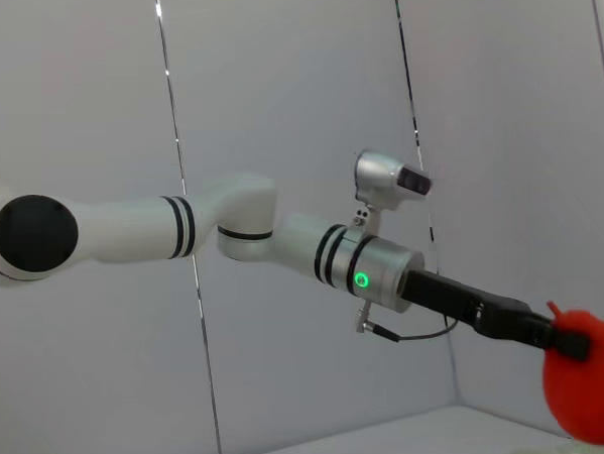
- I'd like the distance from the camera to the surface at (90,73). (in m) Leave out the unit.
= 0.909
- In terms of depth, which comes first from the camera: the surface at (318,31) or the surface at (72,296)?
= surface at (72,296)
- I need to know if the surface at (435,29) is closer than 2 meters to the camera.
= yes
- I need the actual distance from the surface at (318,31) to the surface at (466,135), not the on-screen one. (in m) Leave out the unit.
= 0.303
